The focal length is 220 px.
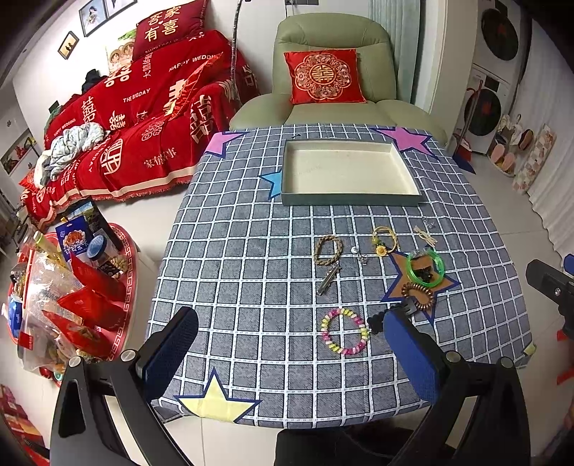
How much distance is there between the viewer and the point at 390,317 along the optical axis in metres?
0.101

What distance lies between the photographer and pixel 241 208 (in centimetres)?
44.1

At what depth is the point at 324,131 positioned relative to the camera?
60.1 cm

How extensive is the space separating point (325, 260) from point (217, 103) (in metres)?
0.952

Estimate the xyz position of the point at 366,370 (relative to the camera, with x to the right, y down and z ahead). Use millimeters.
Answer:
(107, 174, 259)

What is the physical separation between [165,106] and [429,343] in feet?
5.979

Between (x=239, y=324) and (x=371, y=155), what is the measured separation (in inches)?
19.61

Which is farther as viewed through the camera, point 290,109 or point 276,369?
point 290,109

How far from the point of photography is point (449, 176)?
473 mm

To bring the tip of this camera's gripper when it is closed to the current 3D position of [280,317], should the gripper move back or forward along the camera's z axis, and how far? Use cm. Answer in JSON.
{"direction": "forward", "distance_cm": 18.4}

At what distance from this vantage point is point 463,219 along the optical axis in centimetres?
38.9

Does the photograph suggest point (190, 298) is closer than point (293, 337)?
No

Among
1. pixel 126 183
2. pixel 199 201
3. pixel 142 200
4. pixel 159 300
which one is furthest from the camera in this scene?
pixel 142 200

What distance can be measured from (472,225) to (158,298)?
67.2cm

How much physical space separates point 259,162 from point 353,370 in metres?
0.492

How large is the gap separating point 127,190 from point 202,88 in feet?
2.889

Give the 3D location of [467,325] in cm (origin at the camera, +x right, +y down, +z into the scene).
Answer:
(30.2, 13.6, 26.7)

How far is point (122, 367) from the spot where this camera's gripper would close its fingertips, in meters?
0.098

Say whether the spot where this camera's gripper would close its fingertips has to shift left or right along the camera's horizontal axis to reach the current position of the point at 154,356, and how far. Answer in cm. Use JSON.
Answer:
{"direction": "left", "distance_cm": 5.2}

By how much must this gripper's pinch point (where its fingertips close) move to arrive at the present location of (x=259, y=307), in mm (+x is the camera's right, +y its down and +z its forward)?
(-45, 59, 195)

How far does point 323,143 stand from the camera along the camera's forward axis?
1.717 ft

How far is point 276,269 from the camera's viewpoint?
0.359 metres

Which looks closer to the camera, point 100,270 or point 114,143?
point 100,270

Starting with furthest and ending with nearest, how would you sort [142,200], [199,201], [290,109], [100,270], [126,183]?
1. [142,200]
2. [126,183]
3. [290,109]
4. [100,270]
5. [199,201]

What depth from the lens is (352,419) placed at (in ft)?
0.724

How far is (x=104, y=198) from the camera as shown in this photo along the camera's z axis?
4.009ft

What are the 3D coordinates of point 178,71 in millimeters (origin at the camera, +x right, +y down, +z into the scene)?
(-800, -1248, 1067)
